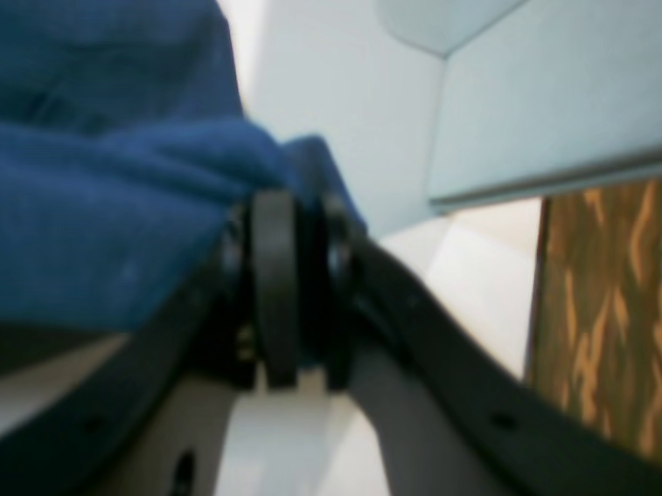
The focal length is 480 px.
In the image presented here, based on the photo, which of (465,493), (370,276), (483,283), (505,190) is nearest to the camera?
(465,493)

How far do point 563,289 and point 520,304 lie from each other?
0.136 feet

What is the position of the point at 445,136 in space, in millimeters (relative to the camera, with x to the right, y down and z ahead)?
(71, -69, 305)

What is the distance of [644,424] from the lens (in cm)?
39.5

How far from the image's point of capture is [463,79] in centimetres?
30.1

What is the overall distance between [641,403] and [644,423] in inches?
0.65

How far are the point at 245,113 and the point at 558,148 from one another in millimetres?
158

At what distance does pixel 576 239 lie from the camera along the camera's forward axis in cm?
37.1

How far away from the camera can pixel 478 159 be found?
0.885 feet

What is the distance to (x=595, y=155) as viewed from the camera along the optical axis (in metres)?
0.205

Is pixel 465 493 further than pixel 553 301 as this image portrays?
No

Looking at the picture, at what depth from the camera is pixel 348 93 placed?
0.977 ft

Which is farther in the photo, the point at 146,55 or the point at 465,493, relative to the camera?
the point at 146,55

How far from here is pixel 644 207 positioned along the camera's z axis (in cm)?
40.3

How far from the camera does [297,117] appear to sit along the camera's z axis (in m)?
0.284

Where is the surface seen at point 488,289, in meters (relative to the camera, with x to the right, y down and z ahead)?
(0.108, 0.029, 0.338)

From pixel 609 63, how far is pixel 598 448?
20.2 centimetres

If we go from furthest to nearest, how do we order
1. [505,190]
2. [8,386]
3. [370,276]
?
[505,190]
[8,386]
[370,276]

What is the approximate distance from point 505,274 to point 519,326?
0.128 feet

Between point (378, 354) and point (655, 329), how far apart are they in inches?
16.40

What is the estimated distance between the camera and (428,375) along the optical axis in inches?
2.55

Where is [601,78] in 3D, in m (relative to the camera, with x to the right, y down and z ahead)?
(0.114, -0.072, 0.210)
